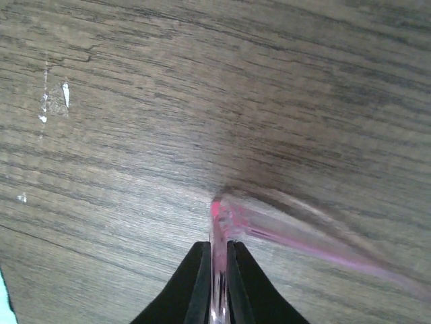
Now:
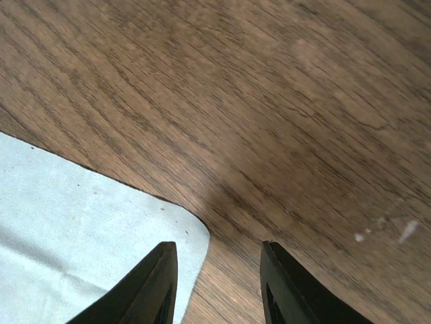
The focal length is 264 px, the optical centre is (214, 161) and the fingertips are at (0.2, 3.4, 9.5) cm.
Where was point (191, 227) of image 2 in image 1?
out of view
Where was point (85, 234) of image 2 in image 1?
out of view
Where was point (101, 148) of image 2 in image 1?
out of view
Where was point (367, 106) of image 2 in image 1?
out of view
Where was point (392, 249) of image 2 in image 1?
[67, 115]
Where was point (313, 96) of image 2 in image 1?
out of view
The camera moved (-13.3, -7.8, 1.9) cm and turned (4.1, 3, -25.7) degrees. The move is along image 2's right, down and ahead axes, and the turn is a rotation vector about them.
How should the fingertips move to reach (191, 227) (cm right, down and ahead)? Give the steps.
Match in image 1: out of view, so can't triangulate
Estimated depth ≈ 11.7 cm
Right of the camera = (x - centre x) · depth / focal length = (191 - 214) · 11.7 / 264 = -1.0 cm
Down from the camera = (y - centre y) · depth / focal length = (227 - 161) · 11.7 / 264 = 2.9 cm
Offset = (right, down, depth) - fingertips = (-1.0, 2.9, 11.7) - (0.2, 3.4, 9.5) = (-1.2, -0.5, 2.2) cm
If I closed now, would that point be between the fingertips? no
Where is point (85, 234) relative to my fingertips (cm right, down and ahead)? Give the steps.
Match in image 1: out of view, so can't triangulate
Estimated depth ≈ 12.6 cm
Right of the camera = (x - centre x) · depth / focal length = (85 - 214) · 12.6 / 264 = -6.2 cm
Down from the camera = (y - centre y) · depth / focal length = (234 - 161) · 12.6 / 264 = 3.5 cm
Offset = (right, down, depth) - fingertips = (-6.2, 3.5, 12.6) - (0.2, 3.4, 9.5) = (-6.4, 0.1, 3.1) cm
If I closed now, would that point be between the fingertips? no
